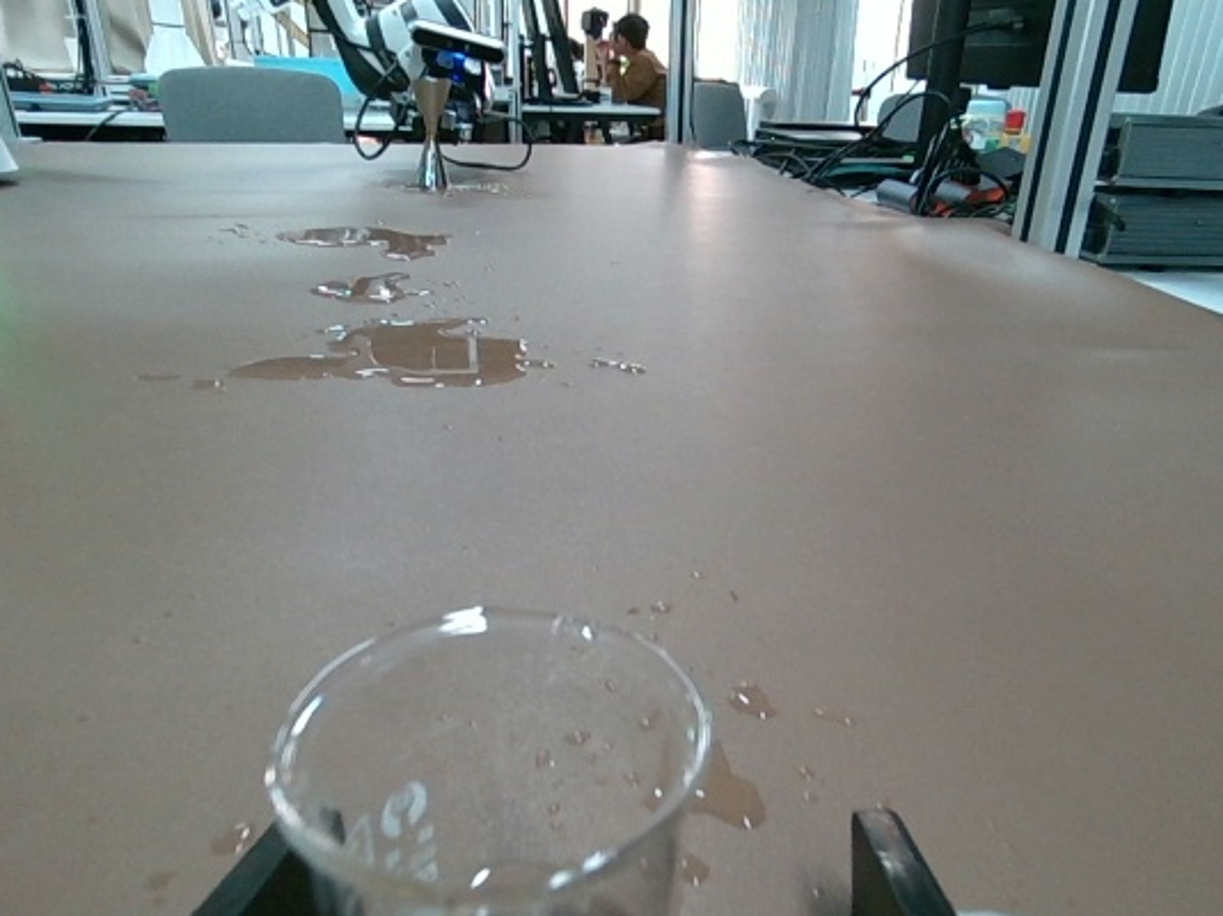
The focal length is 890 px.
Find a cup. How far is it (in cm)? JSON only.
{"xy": [482, 777], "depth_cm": 17.0}
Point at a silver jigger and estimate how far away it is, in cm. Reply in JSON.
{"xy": [431, 90], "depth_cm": 112.0}
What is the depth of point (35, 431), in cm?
33.7
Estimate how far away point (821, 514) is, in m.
0.29
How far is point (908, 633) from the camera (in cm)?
23.3
